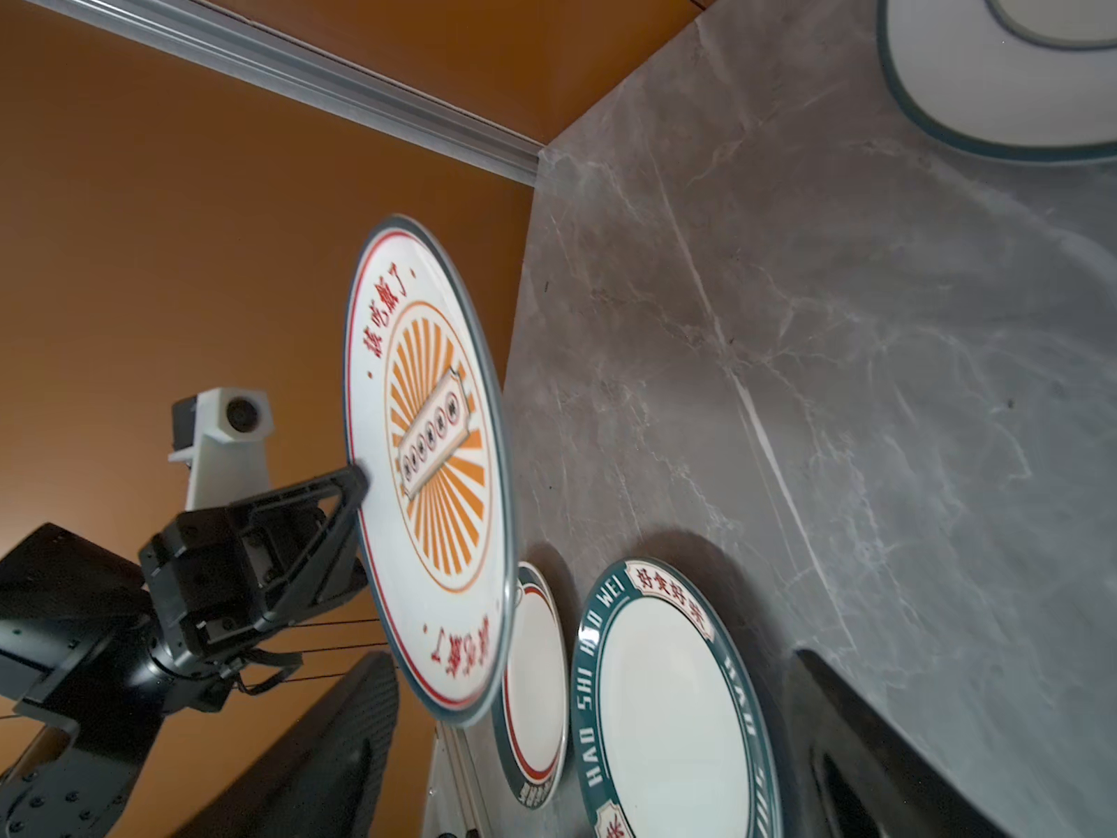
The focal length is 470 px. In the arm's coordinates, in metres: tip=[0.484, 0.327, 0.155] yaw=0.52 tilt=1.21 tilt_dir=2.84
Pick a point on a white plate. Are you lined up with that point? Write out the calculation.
White plate: pixel (675, 766)
Where the gripper would land if lowered straight down: (951, 633)
Error right in the picture: about -0.155 m
Error up in the picture: about -0.083 m
Picture right, in the arm's axes = (cos(yaw), sin(yaw)) = (cos(0.52), sin(0.52)) = (0.868, 0.497)
Picture up, in the arm's axes = (-sin(yaw), cos(yaw)) = (-0.497, 0.868)
Move = error right * picture right + error up * picture up = -0.155 * (0.868, 0.497) + (-0.083) * (-0.497, 0.868) = (-0.093, -0.149) m
New position = tip + move = (0.484, 0.327) + (-0.093, -0.149) = (0.391, 0.178) m
Distance to move = sqrt((-0.093)^2 + (-0.149)^2) = 0.176 m
Lined up (within 0.02 m)? 0.176 >= 0.02, so no
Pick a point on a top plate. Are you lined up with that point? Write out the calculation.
Top plate: pixel (419, 373)
Where the gripper would land if lowered straight down: (951, 633)
Error right in the picture: about -0.104 m
Error up in the picture: about 0.090 m
Picture right, in the arm's axes = (cos(yaw), sin(yaw)) = (cos(0.52), sin(0.52)) = (0.868, 0.497)
Picture up, in the arm's axes = (-sin(yaw), cos(yaw)) = (-0.497, 0.868)
Move = error right * picture right + error up * picture up = -0.104 * (0.868, 0.497) + 0.090 * (-0.497, 0.868) = (-0.135, 0.026) m
New position = tip + move = (0.484, 0.327) + (-0.135, 0.026) = (0.349, 0.353) m
Distance to move = sqrt((-0.135)^2 + 0.026^2) = 0.137 m
Lined up (within 0.02 m)? 0.137 >= 0.02, so no
